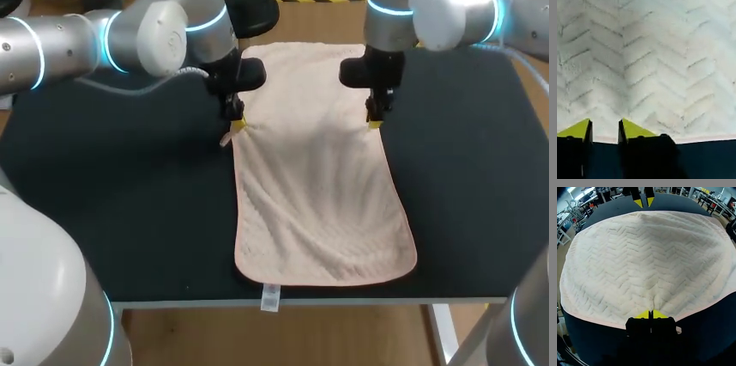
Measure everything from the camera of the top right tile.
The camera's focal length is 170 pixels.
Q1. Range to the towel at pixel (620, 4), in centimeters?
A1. 13.0 centimeters

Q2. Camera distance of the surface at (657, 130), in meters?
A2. 0.144 meters

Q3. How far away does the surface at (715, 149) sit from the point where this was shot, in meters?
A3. 0.157 meters

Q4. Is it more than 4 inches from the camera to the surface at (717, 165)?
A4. yes

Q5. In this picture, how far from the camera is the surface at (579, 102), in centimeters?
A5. 13.4 centimeters

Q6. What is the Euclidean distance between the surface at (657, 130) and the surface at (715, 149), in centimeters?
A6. 6.7 centimeters

